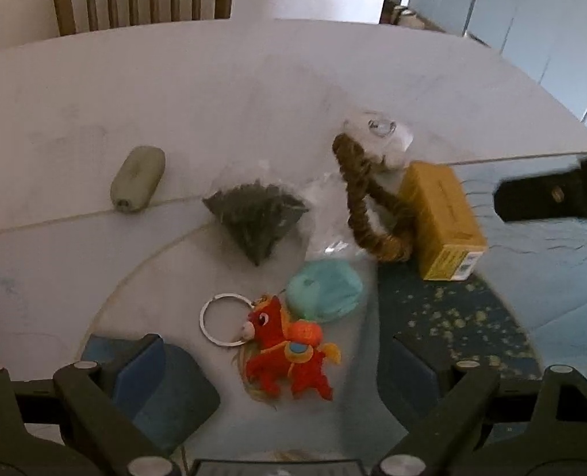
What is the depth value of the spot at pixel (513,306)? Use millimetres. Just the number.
236
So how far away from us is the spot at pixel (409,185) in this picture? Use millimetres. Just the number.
249
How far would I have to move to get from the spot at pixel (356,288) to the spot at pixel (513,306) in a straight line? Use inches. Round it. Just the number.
4
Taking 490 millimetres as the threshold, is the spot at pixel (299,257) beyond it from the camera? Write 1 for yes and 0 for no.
0
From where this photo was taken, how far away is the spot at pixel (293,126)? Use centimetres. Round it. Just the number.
32
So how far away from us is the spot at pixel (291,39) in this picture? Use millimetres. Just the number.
437
